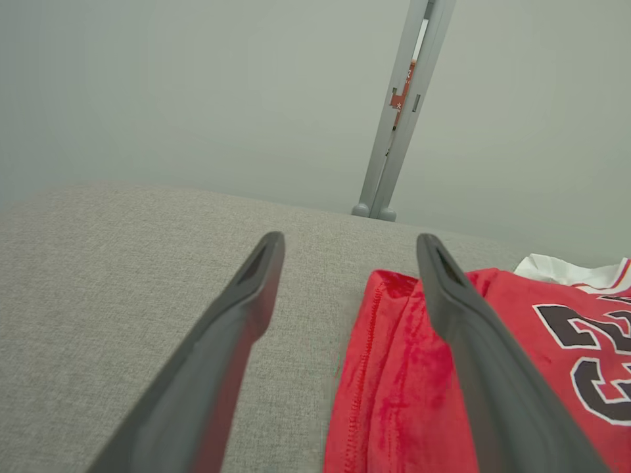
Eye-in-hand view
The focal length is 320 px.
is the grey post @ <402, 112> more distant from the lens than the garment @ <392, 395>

Yes.

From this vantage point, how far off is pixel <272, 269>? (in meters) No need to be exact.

0.09 meters.

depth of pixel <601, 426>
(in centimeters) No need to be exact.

17 centimeters.

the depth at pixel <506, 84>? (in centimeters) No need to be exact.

60 centimeters.

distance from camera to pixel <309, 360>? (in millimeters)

220 millimeters.

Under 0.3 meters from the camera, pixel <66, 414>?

Yes.

